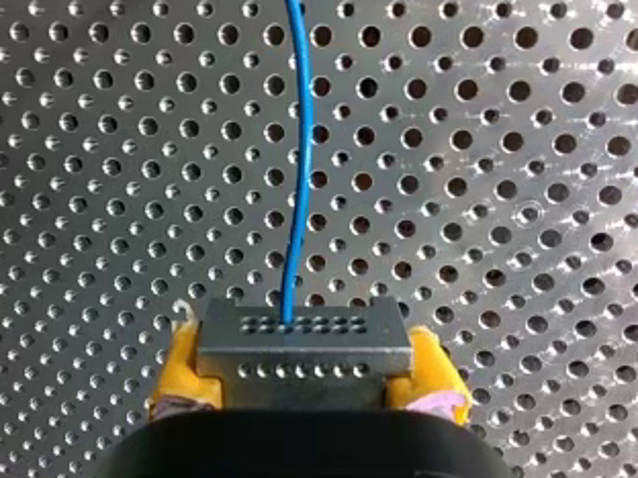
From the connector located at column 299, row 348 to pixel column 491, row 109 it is 17.3 centimetres.
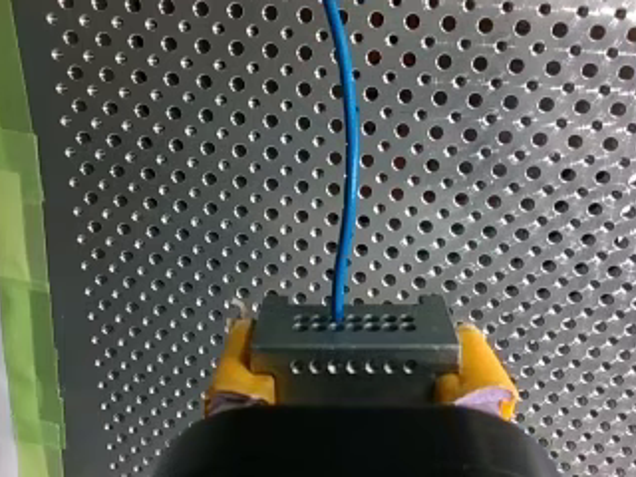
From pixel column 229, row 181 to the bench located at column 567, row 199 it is 21.0 centimetres.
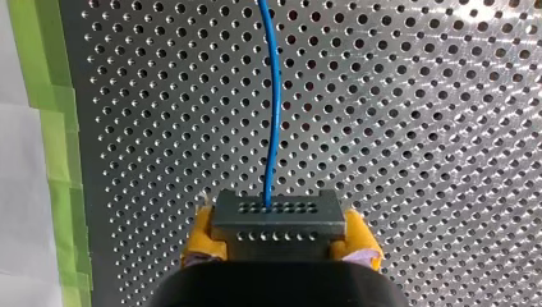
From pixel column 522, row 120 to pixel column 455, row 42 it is 9.8 centimetres.
